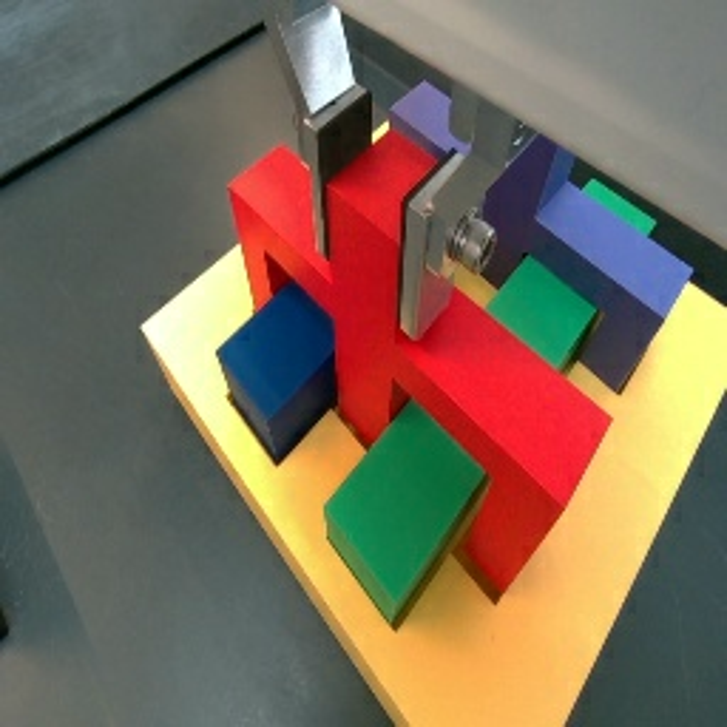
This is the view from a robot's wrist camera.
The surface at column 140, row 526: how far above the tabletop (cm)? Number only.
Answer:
0.0
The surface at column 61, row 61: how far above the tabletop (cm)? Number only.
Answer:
3.6
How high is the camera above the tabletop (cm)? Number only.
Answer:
23.9
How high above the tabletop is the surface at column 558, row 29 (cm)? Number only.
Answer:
20.6
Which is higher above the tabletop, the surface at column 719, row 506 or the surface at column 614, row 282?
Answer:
surface at column 614, row 282
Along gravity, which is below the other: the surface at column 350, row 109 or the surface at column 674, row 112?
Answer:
surface at column 350, row 109
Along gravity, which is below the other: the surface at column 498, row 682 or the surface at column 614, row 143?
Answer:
surface at column 498, row 682
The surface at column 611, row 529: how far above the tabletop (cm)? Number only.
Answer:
5.4
